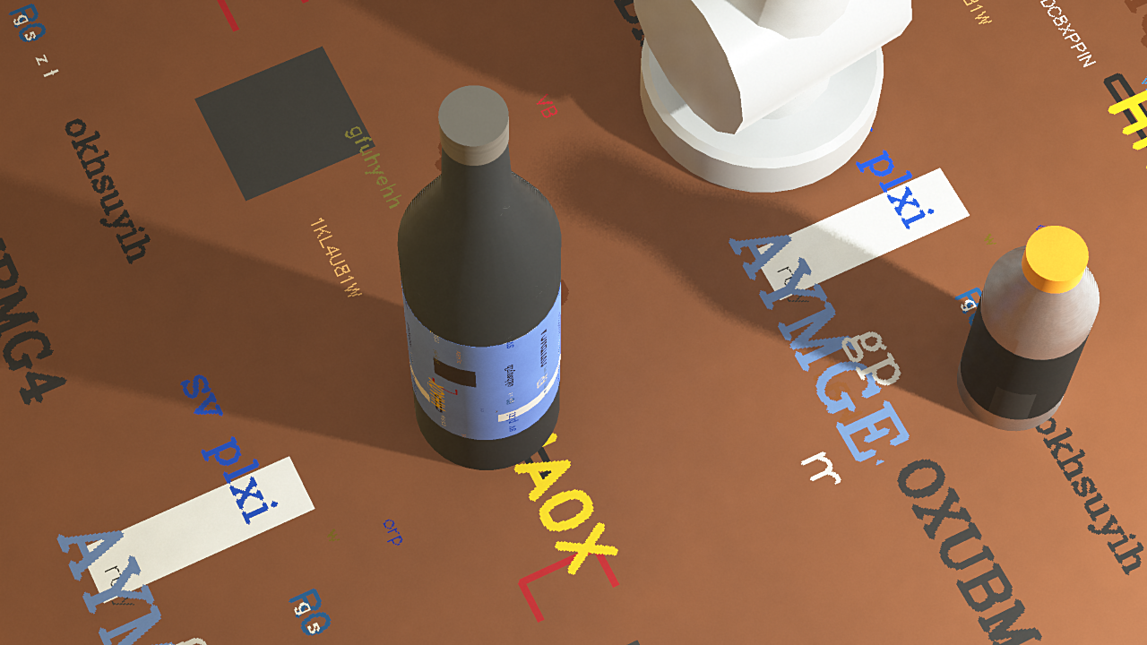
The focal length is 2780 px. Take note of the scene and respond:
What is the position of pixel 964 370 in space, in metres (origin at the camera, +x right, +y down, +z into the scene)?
(0.202, 0.025, 1.437)

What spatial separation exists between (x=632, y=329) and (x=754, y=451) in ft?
0.309

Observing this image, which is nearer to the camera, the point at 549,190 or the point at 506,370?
the point at 506,370

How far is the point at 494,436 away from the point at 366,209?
0.174 m

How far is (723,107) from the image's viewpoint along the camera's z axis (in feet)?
4.715

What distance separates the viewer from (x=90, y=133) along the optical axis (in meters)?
1.522

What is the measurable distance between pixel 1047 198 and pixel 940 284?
0.080m

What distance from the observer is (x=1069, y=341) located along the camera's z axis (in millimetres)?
1358

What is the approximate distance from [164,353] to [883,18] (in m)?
0.415

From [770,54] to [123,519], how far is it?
0.407 m

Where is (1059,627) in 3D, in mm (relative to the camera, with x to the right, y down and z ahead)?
(246, 154, 1403)

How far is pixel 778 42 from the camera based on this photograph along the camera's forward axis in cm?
140.5

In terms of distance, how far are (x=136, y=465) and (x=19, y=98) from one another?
0.763 ft

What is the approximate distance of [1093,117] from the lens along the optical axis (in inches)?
60.32

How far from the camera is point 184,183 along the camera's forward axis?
1510mm

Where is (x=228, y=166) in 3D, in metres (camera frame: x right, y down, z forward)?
(-0.188, -0.085, 1.514)

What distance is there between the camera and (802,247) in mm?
1496

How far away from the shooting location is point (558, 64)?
154.4 centimetres

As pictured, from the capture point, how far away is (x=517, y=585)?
55.54 inches

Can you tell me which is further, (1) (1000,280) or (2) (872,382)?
(2) (872,382)
